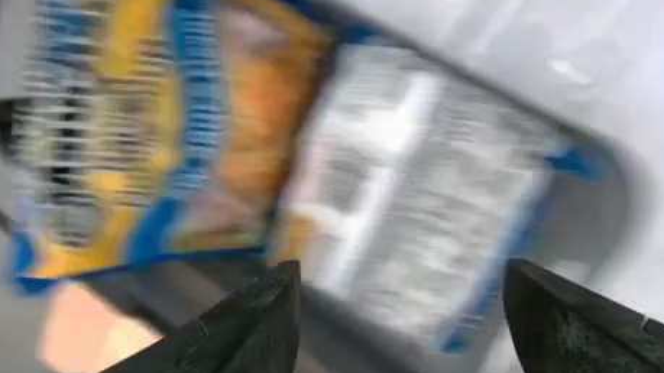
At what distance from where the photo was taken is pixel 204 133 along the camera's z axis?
189 mm

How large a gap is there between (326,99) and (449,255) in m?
0.080

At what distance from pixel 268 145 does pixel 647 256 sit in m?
0.176

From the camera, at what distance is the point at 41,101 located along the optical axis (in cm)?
15.8

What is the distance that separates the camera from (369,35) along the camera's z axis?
0.727 ft

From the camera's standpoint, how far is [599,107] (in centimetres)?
19.4

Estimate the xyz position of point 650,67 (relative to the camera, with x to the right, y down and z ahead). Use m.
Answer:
(0.130, -0.049, 0.184)

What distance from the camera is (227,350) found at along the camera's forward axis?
0.216 feet

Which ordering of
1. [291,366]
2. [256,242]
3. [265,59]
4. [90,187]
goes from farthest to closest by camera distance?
[256,242] → [265,59] → [90,187] → [291,366]

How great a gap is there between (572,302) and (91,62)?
6.02 inches

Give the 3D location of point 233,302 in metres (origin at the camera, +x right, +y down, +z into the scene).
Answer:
(-0.017, 0.020, 0.083)

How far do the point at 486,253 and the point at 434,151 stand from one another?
4.6 cm

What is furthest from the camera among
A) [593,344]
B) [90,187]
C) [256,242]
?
[256,242]

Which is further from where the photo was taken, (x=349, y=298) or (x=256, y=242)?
(x=256, y=242)

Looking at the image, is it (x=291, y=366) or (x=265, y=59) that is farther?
(x=265, y=59)

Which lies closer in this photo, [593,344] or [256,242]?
[593,344]

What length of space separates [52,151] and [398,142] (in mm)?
120

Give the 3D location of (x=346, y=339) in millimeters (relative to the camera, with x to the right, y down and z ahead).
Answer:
(8, 84, 253)

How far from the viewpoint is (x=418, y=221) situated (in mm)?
182

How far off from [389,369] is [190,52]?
0.598 ft

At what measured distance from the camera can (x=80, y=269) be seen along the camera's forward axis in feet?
0.606

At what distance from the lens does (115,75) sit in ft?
0.529

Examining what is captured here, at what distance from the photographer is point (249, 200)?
0.712 feet
